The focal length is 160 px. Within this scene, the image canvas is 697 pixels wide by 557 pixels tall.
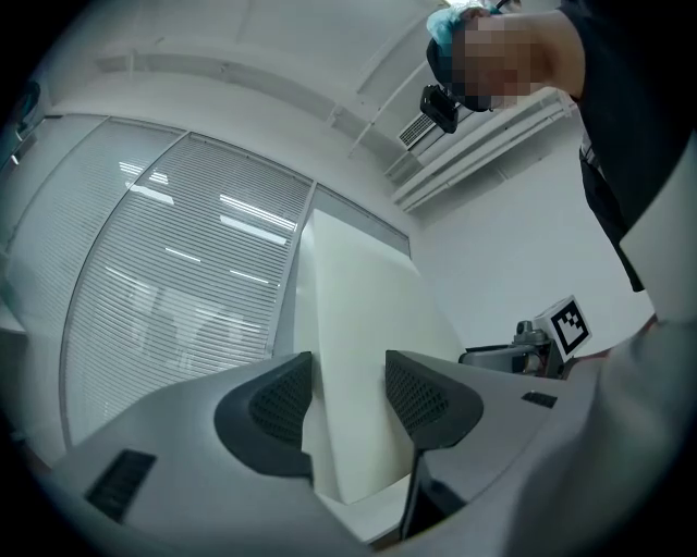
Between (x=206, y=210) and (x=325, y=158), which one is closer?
(x=206, y=210)

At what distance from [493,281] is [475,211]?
33.17 inches

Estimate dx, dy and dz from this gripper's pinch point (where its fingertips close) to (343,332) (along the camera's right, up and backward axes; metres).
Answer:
(-0.013, 0.013, -0.002)

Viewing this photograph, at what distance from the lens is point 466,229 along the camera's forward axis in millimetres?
1489

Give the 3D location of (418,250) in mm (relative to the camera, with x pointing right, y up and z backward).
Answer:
(834, 299, -1920)

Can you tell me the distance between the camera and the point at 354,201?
1.46 meters

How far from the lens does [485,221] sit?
4.385 ft

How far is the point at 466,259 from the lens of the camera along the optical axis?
4.522 feet

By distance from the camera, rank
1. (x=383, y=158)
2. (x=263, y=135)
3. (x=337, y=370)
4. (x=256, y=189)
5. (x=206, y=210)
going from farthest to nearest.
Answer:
(x=383, y=158) > (x=263, y=135) > (x=256, y=189) > (x=206, y=210) > (x=337, y=370)

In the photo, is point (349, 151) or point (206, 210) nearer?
point (206, 210)

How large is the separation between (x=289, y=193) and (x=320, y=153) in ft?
2.52

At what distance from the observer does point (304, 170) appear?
126.5cm

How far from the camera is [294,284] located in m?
0.92

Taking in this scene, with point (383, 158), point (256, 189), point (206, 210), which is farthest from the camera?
point (383, 158)

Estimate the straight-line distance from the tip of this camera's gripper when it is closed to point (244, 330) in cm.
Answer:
79.6

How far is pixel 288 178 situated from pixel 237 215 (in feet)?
1.78

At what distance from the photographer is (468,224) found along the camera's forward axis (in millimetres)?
1486

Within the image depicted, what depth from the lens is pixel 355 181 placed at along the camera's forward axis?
5.413 feet

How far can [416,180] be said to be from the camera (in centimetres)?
176.0

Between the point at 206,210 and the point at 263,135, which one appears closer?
the point at 206,210

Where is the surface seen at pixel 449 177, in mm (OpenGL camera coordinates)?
(1101, 1090, -1521)

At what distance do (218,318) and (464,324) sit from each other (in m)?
1.64

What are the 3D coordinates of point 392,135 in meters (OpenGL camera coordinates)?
(0.586, 1.959, -1.856)

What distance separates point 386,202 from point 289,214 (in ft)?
4.12

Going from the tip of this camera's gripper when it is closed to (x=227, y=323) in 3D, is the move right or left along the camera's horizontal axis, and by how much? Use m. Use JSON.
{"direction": "left", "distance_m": 0.583}

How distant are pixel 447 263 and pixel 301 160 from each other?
5.657 ft

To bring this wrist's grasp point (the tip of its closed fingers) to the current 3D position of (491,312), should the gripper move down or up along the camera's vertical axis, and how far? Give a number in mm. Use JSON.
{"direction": "down", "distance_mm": 239}
